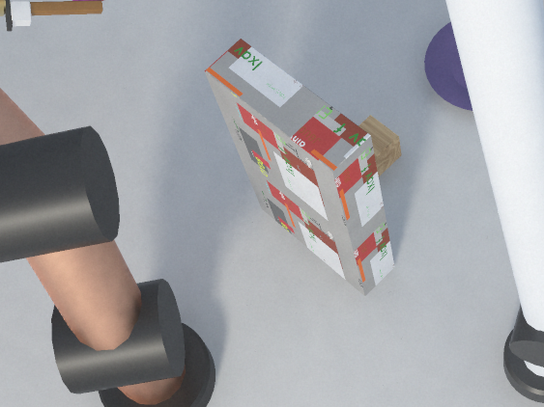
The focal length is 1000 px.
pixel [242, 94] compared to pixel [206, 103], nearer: pixel [242, 94]
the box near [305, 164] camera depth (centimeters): 97.1
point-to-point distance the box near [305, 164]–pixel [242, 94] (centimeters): 9.3
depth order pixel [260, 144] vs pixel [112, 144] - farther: pixel [112, 144]
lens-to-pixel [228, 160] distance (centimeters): 131.0
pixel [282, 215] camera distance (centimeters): 120.4
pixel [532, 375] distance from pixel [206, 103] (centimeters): 56.9
